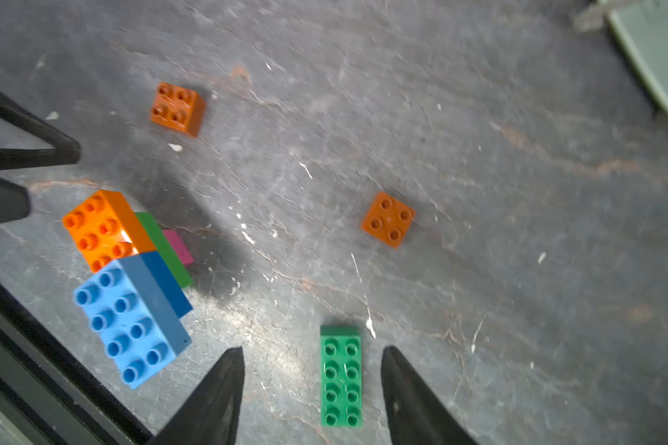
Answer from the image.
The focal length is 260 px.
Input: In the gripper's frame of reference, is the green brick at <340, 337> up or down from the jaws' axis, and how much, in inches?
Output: down by 3.2 inches
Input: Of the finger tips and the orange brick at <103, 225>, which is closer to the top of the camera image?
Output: the orange brick at <103, 225>
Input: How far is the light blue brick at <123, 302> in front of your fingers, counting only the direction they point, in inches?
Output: 1.9 inches
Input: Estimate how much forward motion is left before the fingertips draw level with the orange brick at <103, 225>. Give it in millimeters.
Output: 83 millimeters
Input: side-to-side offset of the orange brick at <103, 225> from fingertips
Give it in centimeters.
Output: left by 13.6 centimeters
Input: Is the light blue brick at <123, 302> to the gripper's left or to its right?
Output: left
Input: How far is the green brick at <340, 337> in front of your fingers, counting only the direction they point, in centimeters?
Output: 7.7 centimeters
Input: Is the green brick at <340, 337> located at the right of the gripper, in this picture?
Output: yep
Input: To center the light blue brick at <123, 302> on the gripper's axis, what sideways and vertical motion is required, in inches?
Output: left by 4.2 inches, down by 0.8 inches
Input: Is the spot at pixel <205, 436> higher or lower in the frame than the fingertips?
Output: lower
